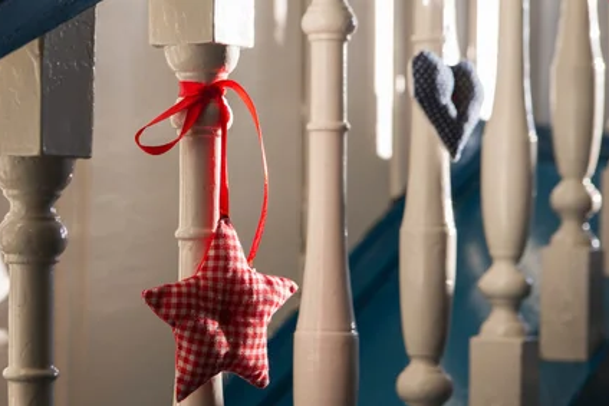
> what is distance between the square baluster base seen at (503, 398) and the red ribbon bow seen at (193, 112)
1.9 ft
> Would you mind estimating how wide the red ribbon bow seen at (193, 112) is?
0.2 ft
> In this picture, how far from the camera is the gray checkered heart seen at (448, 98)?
4.9 ft
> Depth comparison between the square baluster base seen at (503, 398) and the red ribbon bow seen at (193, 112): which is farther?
the square baluster base
